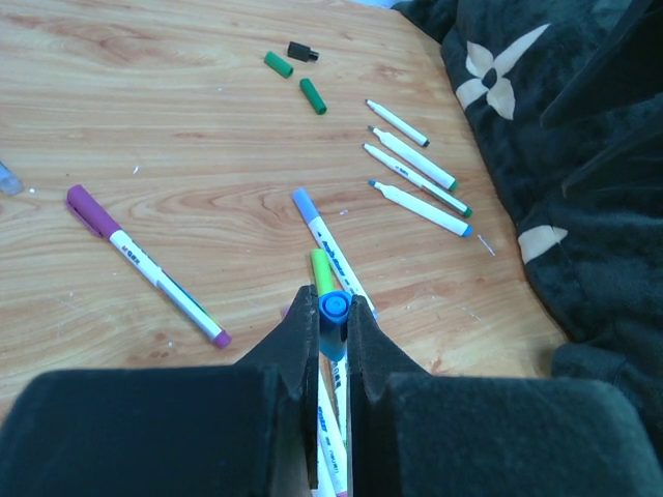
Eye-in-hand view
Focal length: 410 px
Q1. In terms of distance to the camera, which is greater: point x=542, y=283 or point x=574, y=373?
A1. point x=542, y=283

Q2. What's the camera depth reading for point x=281, y=275?
A2. 29.5 centimetres

Q3. I'm trying to figure out if point x=191, y=253 or point x=518, y=187 is closer to the camera. Which?
A3. point x=191, y=253

Q4. What's the depth of point x=617, y=51 in this frame?
A4. 22.7 centimetres

